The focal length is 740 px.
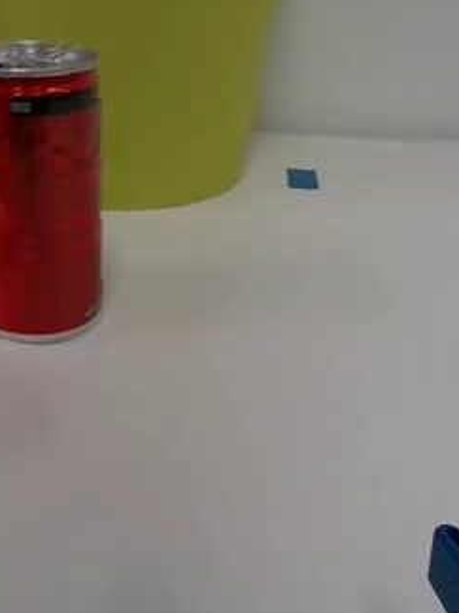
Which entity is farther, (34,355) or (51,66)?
(34,355)

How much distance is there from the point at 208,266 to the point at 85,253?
0.09m

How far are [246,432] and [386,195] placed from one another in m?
0.26

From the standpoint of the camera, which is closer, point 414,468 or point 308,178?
point 414,468

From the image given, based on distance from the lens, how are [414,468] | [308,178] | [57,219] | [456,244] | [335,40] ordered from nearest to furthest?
[414,468] → [57,219] → [456,244] → [308,178] → [335,40]

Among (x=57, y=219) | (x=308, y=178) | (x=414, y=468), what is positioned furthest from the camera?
(x=308, y=178)

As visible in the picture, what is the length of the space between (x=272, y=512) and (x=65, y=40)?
0.860ft

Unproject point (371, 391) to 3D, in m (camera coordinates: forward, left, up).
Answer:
(0.276, -0.051, -0.031)

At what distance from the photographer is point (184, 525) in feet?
0.69

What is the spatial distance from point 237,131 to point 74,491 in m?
0.28

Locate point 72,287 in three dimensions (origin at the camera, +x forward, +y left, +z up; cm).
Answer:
(28.2, 6.1, 0.7)

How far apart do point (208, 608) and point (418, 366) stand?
0.14 m

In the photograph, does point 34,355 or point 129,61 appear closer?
point 34,355

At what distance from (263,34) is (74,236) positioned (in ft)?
0.70

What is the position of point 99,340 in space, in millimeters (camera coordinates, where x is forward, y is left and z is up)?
(293, 52, -14)

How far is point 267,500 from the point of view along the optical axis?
0.723 ft

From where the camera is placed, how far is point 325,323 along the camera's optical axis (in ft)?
1.05

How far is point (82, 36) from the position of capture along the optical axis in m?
0.37

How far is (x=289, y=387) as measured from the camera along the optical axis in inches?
10.79

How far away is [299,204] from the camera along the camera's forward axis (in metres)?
0.44

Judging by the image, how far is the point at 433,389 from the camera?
0.28 metres

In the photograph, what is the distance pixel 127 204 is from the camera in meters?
0.41

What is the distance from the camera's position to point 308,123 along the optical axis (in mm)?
573
